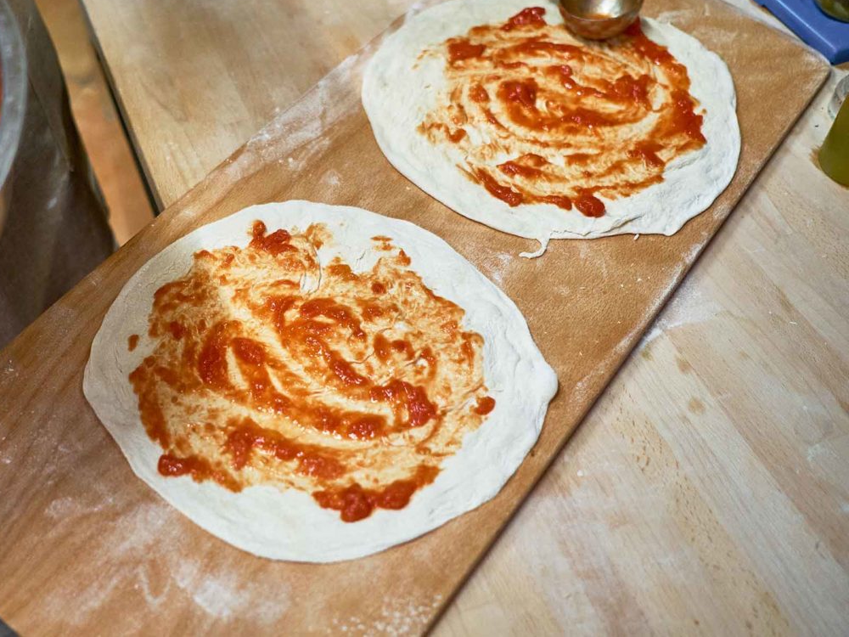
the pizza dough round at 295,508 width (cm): 28
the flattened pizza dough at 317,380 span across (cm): 28
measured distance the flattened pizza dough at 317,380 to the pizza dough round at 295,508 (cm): 8
